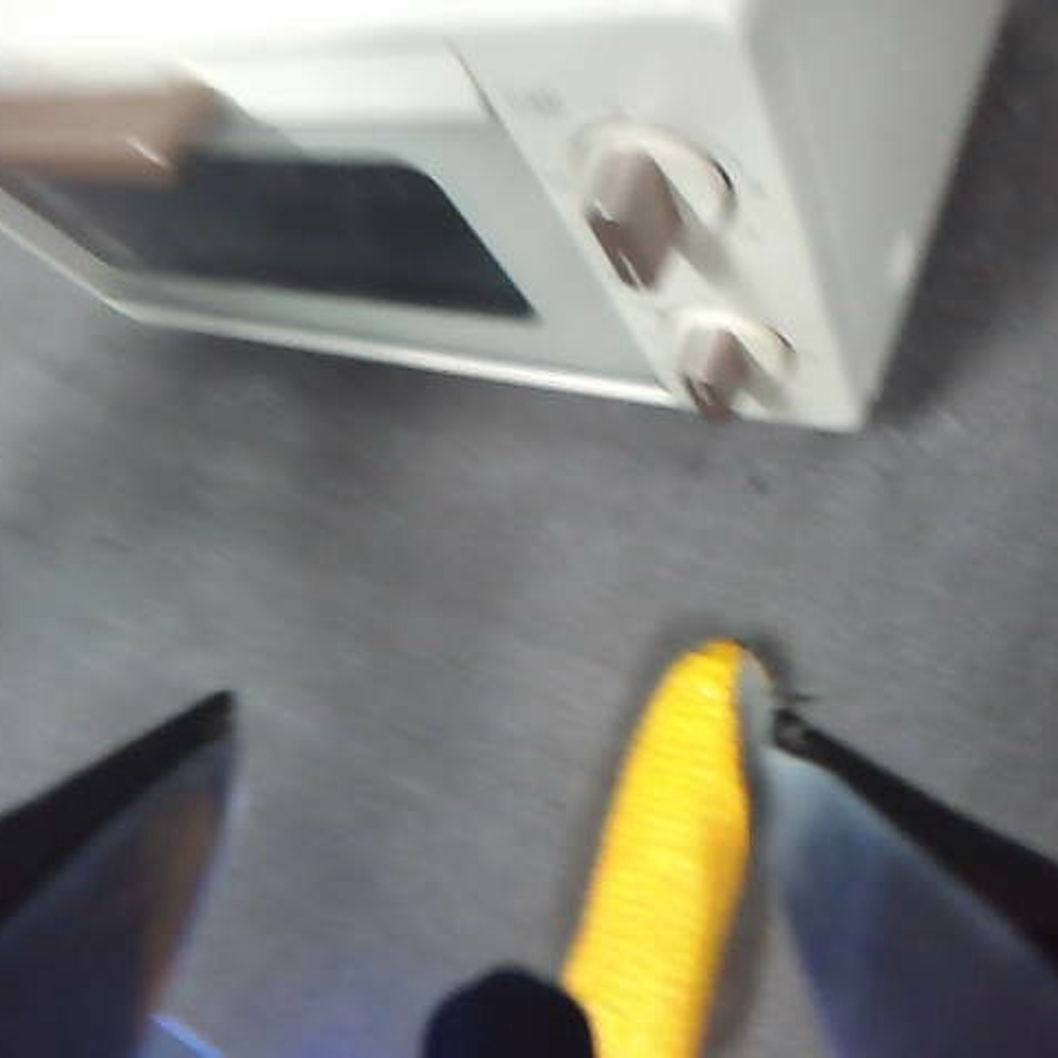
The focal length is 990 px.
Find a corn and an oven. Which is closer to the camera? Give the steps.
Corn: pixel (664, 860), depth ≈ 28.7 cm
Oven: pixel (433, 131), depth ≈ 23.9 cm
Compare the depths: 23.9 < 28.7
Answer: oven
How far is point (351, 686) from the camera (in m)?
0.389
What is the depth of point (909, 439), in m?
0.333
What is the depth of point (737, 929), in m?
0.304
